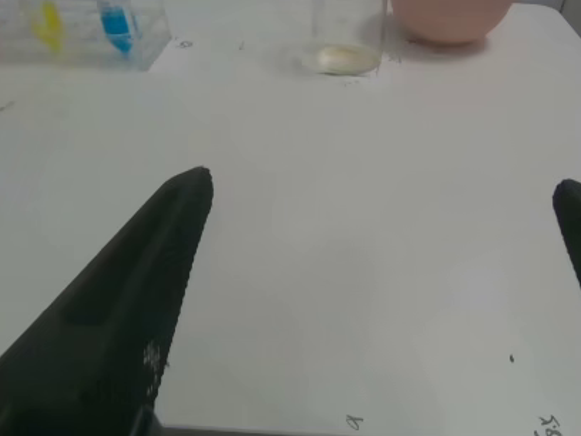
**Question:** What's the distance from my viewpoint to the point at column 484, row 130 in metres?
**Answer:** 0.385 metres

**Question:** Can you tell me which is farther away, the point at column 509, row 56 or the point at column 477, row 403?
**Answer:** The point at column 509, row 56

**Question:** The point at column 345, row 369 is how far from the camera in metres?
**Answer:** 0.237 metres

**Question:** Give the depth of the point at column 298, row 2 relative to the camera. Give it in metres.
**Answer:** 0.618 metres

